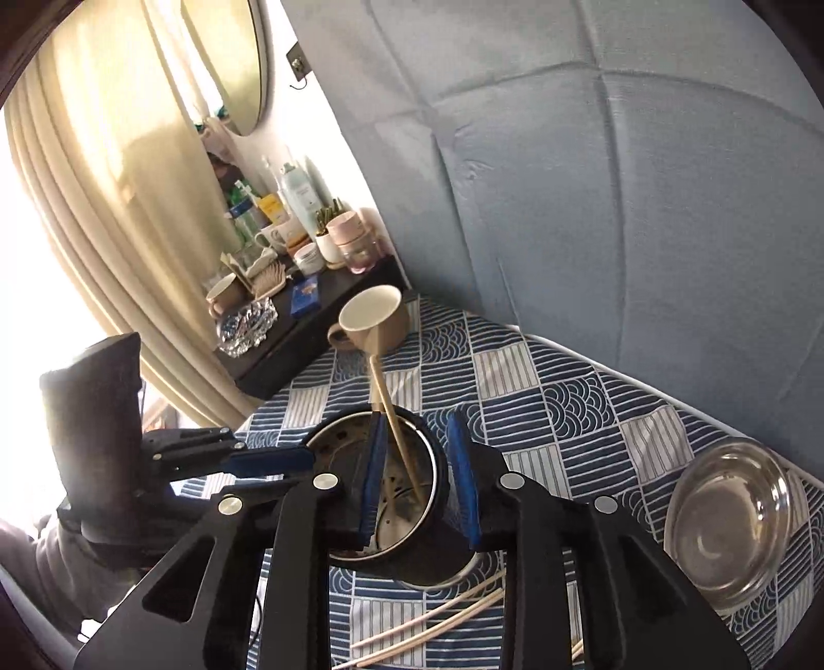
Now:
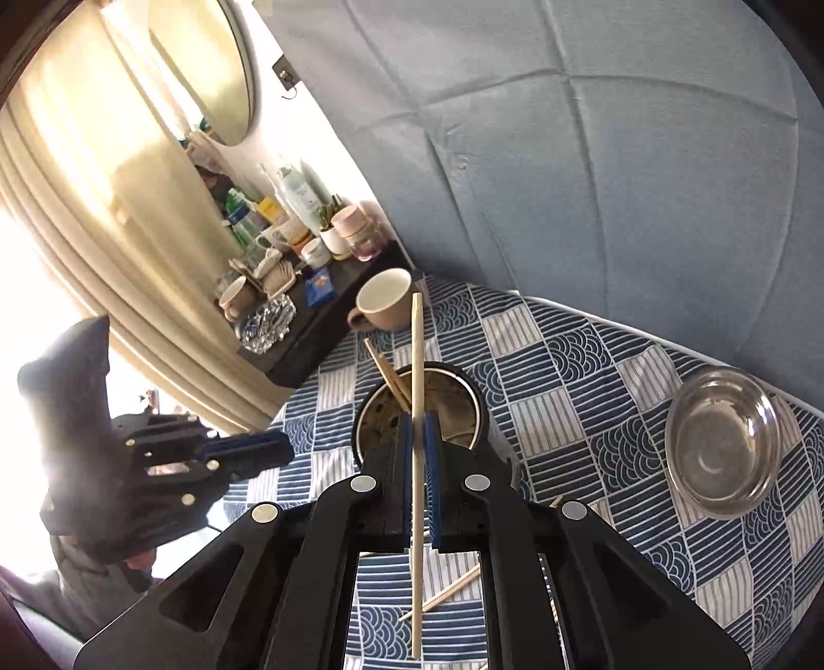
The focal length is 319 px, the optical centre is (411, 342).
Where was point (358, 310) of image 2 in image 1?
[339, 326]
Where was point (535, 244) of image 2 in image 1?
[544, 275]
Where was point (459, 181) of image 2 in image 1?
[465, 192]
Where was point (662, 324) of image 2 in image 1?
[680, 382]
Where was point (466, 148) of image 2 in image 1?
[476, 154]
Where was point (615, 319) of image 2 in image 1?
[625, 371]
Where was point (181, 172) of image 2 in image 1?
[191, 156]
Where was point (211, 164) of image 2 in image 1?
[223, 153]
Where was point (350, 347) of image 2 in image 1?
[327, 365]
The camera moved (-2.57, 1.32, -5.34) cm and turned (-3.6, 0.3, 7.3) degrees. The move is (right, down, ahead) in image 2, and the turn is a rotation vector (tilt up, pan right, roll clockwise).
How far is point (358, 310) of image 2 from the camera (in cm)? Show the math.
Match in image 1: (339, 326)
Lens distortion: small
Corrected for the turn = (339, 326) rotated by (3.6, -0.3, -7.3) degrees = (334, 315)
Disparity in x = 334 - 358 = -24 px
Pixels from centre = 334 - 411 = -77 px
Depth = (focal length * move right - pixels from centre * move ahead) / disparity = (319 * (-2.57) - (-77) * (-5.34)) / (-24) = (-819.83 - 411.18) / (-24) = -1231.01 / (-24) = 51.3 cm
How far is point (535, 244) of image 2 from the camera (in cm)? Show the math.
Match in image 1: (544, 275)
Lens distortion: too large to triangulate
Depth by eye: about 36.5 cm
